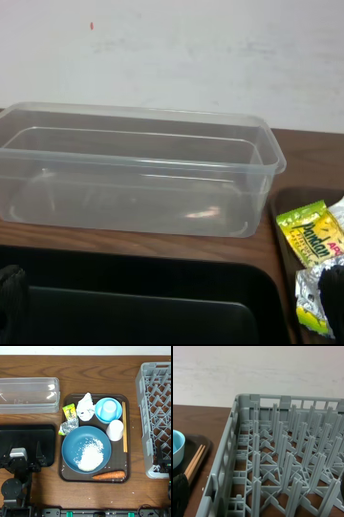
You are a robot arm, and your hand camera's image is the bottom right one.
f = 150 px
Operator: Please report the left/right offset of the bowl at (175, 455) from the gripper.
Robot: 16.6 centimeters left
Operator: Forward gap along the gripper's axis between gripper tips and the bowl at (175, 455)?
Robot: 17.4 centimeters
